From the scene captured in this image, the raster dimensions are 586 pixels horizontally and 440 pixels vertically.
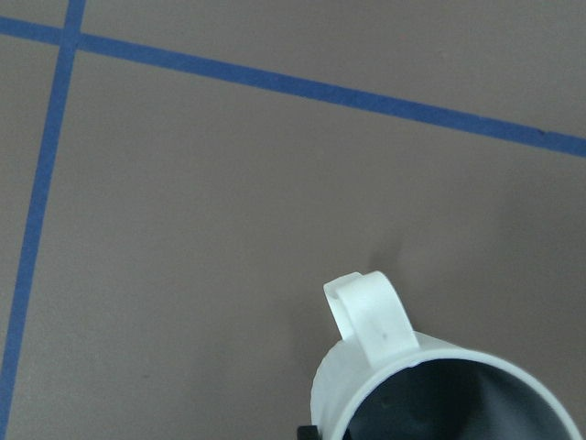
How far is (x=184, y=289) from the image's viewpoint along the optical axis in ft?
0.802

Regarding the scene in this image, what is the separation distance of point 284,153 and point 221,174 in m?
0.038

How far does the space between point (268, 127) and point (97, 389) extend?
0.599ft

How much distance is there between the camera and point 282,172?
0.779 ft

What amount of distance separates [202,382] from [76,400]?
0.255 feet

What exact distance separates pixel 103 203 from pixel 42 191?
0.038 metres

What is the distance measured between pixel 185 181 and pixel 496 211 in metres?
0.172

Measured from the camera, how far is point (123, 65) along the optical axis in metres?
0.241

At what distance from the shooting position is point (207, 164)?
24.0cm

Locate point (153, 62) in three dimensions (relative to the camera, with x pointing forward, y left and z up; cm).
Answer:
(24.0, 7.9, 9.0)

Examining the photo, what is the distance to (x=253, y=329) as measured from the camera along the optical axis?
243 mm

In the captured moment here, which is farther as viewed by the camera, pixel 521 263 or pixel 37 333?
pixel 37 333

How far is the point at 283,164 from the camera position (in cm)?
23.7

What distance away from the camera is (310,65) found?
0.234 m

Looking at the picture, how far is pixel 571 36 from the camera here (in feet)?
0.731

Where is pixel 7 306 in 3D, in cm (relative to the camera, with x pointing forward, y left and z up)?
(25.2, 17.0, -5.0)

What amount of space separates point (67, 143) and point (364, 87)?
172mm

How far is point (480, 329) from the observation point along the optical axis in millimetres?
233

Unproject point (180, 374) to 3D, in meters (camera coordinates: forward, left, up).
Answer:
(0.247, 0.065, -0.088)
